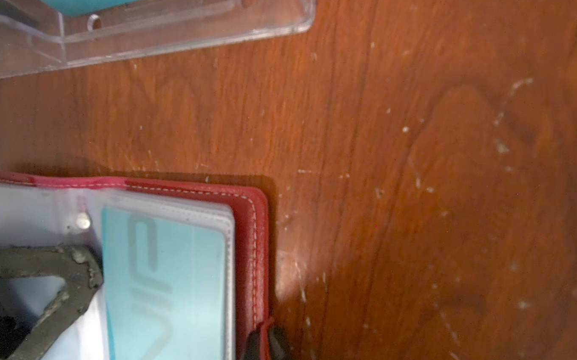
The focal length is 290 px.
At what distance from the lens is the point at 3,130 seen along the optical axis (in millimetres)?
128

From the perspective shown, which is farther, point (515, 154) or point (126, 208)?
point (126, 208)

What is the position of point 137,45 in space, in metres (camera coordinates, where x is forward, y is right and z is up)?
(0.098, -0.053, 0.044)

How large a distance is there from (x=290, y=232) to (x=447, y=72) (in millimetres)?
58

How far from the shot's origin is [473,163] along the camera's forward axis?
75mm

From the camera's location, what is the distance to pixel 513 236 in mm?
74

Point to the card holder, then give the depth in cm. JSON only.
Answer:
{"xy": [254, 238], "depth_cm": 9.1}

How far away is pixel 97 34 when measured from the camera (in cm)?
10.2

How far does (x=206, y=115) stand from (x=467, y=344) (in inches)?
3.87

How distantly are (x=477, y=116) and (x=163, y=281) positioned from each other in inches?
4.07

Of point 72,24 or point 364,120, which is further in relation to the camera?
point 72,24

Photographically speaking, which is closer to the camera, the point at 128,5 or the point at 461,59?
the point at 461,59

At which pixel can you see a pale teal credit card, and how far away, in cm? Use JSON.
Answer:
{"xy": [174, 309], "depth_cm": 9.6}

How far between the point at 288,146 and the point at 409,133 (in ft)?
0.109

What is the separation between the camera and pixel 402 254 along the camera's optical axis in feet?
0.269

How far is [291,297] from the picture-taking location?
0.093 meters

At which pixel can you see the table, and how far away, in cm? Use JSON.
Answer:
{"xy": [448, 155], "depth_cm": 7.6}

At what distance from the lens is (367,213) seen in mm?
84

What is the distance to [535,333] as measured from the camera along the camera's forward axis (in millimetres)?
75

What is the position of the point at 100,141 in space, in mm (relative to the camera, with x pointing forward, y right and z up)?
(110, -76, 15)
